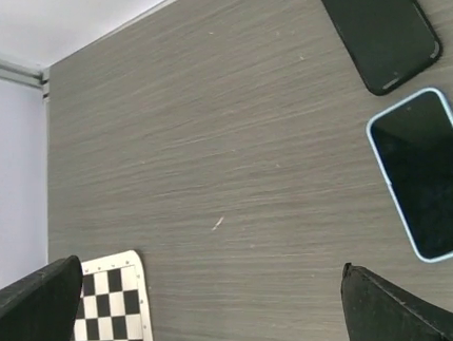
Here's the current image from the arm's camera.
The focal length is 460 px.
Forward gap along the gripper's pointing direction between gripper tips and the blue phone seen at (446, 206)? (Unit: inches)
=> 7.4 inches.
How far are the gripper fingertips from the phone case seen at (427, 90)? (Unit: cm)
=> 36.3 centimetres.
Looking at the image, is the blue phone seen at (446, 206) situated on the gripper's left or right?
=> Right.
